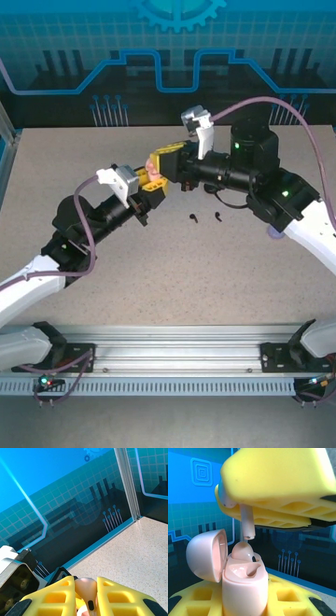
- farther from lens, the point at [295, 516] or the pink charging case at [244, 586]: the point at [295, 516]
- proximity winner the pale pink earbud at [247, 523] vs the point at [267, 570]: the pale pink earbud at [247, 523]
- sensor-to-point at [248, 500] distance: 0.051 m
- the point at [287, 574] camera depth: 0.796 m
